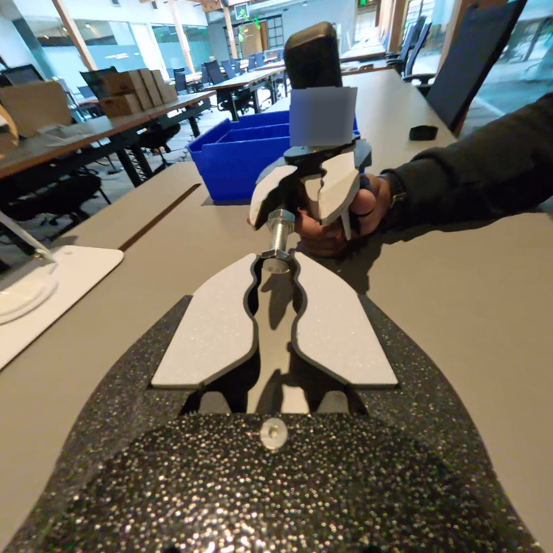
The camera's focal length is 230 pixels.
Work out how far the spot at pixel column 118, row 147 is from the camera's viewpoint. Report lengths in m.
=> 1.71 m
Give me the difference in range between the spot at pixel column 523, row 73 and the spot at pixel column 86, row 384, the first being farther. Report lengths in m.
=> 3.49 m
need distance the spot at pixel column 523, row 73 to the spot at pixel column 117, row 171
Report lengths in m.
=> 6.55 m
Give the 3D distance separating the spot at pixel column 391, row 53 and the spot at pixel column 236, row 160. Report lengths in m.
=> 5.27 m
